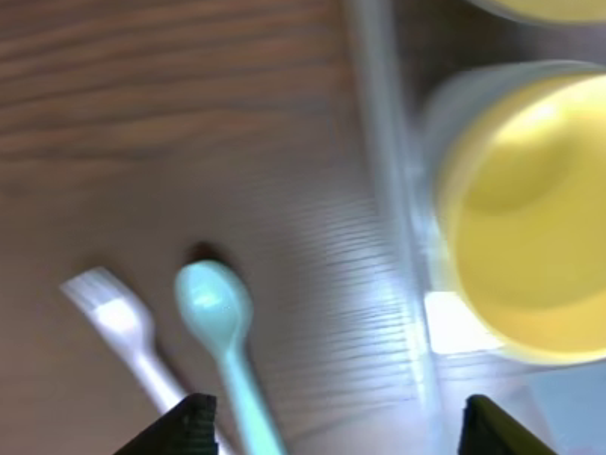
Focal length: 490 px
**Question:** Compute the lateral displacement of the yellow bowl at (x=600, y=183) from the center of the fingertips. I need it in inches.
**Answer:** 3.8 in to the right

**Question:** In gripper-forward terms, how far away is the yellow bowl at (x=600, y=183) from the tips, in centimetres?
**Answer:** 9.2 cm

